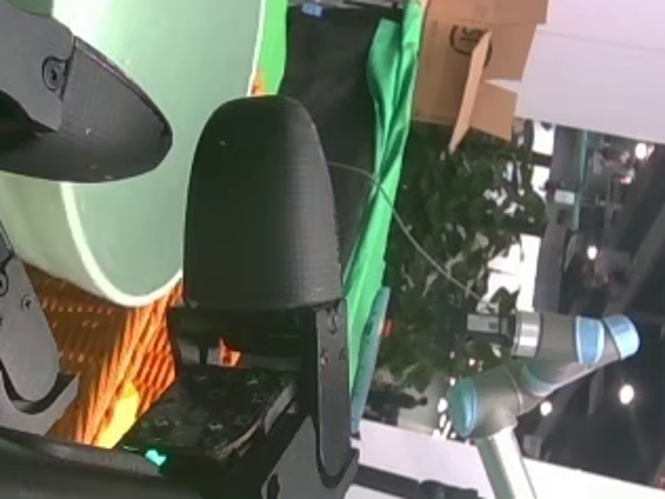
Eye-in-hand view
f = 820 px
the surface at 272,432 distance to camera (cm): 14
estimated depth of the surface at 251,13 (cm): 35
foreground pick, the surface at 630,87 vs the surface at 398,74: surface at 398,74
estimated 3D distance, the surface at 251,13 to the surface at 160,68 (cm): 5
the surface at 607,348 depth estimate (cm): 139
